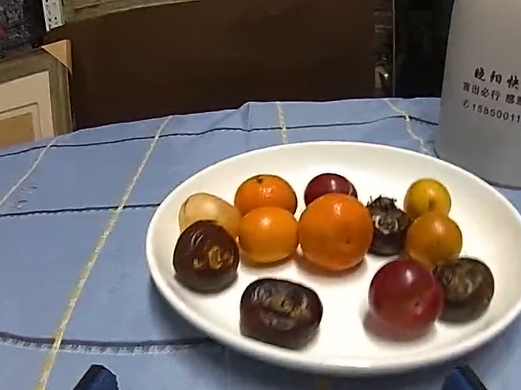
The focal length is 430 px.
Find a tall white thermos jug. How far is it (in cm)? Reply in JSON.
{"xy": [510, 45], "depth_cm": 31.1}
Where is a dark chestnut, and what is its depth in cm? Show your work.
Pixel: (206, 254)
Edge pixels: (206, 220), (206, 292)
Size in the image = 292 - 220 = 72 px
Physical size: about 4.2 cm
Distance from the camera = focal length * physical size / size in the image = 430 * 4.2 / 72 = 25.1 cm
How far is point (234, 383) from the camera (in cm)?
21.3
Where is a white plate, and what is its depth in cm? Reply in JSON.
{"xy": [494, 232], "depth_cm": 28.1}
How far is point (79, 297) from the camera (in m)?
0.27
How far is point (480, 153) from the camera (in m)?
0.38
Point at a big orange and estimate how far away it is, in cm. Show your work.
Pixel: (337, 226)
Edge pixels: (322, 267), (347, 195)
Size in the image = sqrt((347 - 322)^2 + (267 - 195)^2) = 76 px
Physical size: about 4.6 cm
Distance from the camera = focal length * physical size / size in the image = 430 * 4.6 / 76 = 26.0 cm
